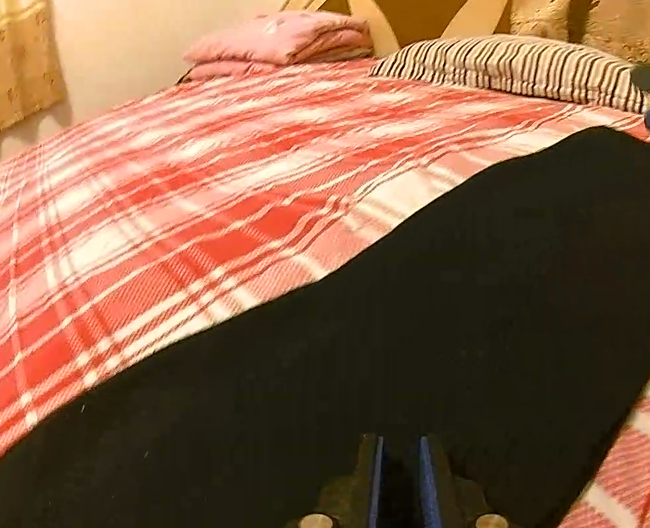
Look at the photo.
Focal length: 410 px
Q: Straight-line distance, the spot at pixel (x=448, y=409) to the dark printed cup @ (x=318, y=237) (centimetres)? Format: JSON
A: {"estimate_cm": null}
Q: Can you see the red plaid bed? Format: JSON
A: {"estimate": true}
